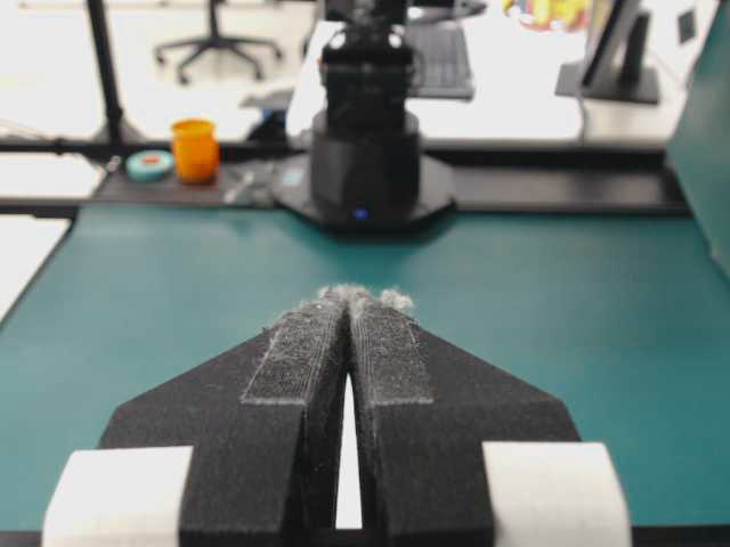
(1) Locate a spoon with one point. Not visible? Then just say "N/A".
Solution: N/A
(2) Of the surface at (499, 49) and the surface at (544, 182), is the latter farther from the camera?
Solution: Nope
